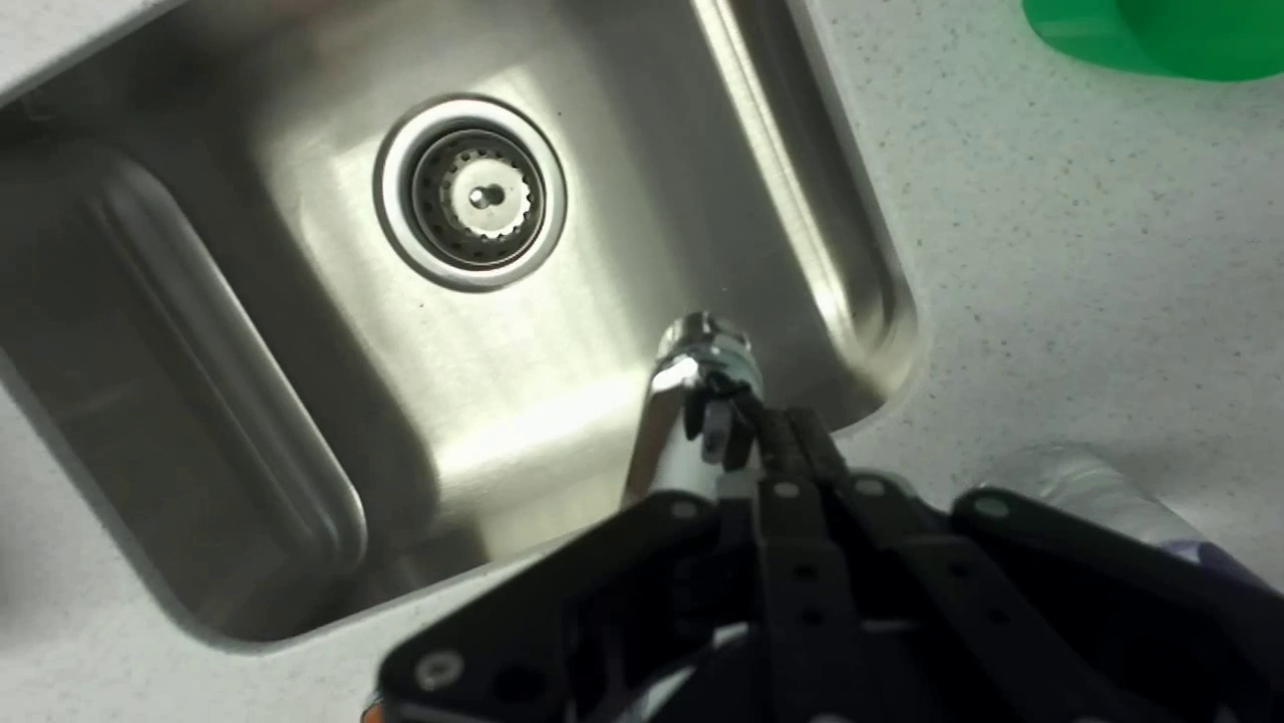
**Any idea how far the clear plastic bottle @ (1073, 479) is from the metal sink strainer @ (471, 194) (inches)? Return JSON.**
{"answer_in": 14.2}

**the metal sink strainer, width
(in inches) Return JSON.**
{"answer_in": 4.5}

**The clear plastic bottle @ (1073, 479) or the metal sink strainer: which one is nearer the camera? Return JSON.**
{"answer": "clear plastic bottle"}

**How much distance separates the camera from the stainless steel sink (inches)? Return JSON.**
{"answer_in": 18.7}

